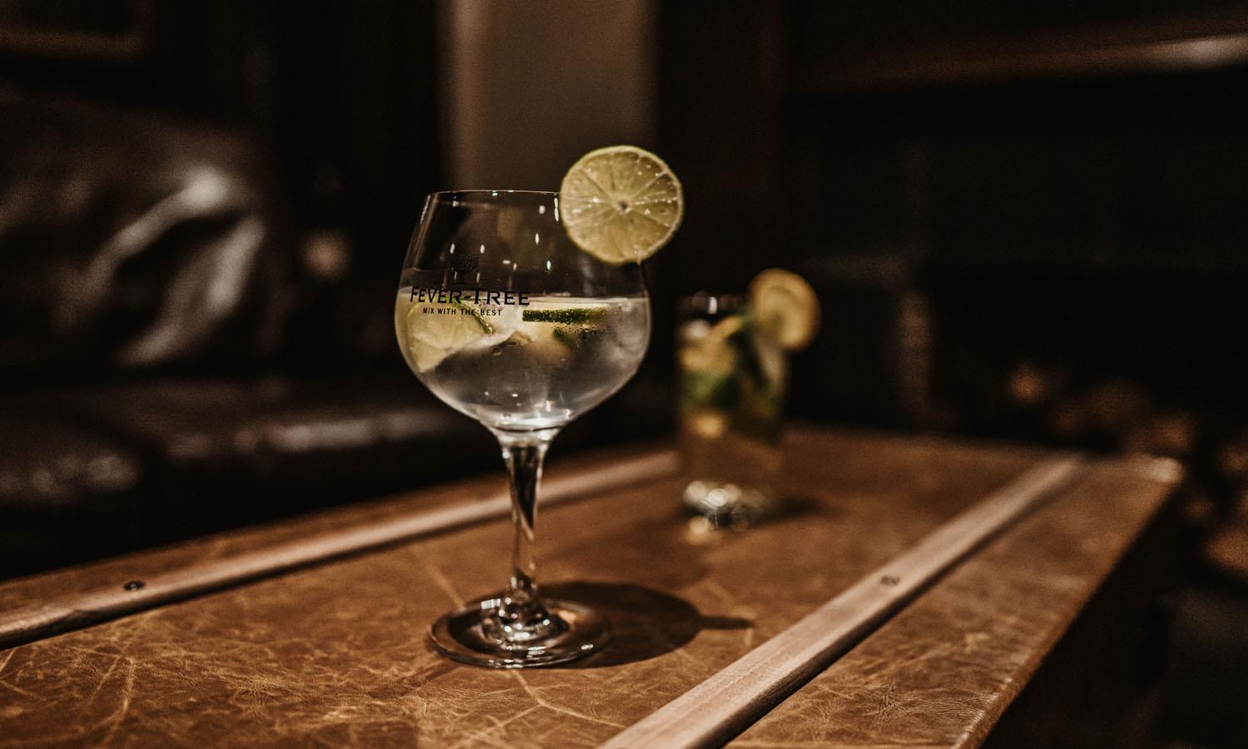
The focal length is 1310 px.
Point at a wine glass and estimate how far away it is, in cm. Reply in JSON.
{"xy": [518, 377], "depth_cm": 53.3}
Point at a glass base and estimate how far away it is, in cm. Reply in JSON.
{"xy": [518, 654], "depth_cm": 53.7}
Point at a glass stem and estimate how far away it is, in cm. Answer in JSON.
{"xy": [523, 517], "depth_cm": 57.4}
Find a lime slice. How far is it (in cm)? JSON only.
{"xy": [621, 204], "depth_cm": 55.2}
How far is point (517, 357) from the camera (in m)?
0.53
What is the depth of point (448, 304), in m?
0.54
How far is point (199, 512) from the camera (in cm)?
102.8
